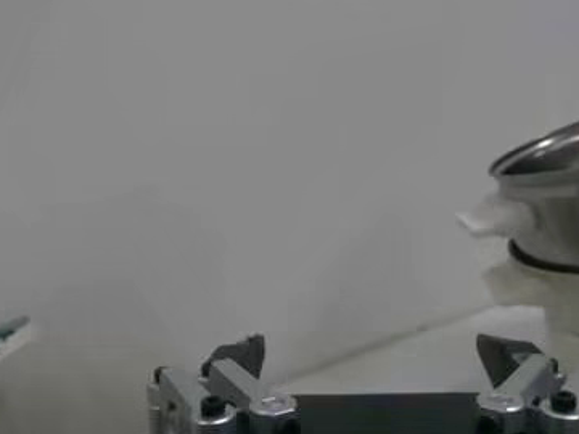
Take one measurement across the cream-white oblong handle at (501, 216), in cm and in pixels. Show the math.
Physical size ≈ 4.5 cm
Endpoints: (470, 232), (526, 204)
Size in pixels = √((526 − 470)² + (232 − 204)²) = 63 px
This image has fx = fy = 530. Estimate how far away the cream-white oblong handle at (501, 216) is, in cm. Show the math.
Depth = focal length × physical size ÷ size in pixels = 530 × 4.5 ÷ 63 = 37.9 cm
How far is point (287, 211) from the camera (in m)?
0.716
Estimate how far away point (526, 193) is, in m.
0.374
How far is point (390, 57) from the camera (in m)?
0.688
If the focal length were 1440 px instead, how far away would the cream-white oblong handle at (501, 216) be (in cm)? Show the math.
Depth = focal length × physical size ÷ size in pixels = 1440 × 4.5 ÷ 63 = 102.9 cm
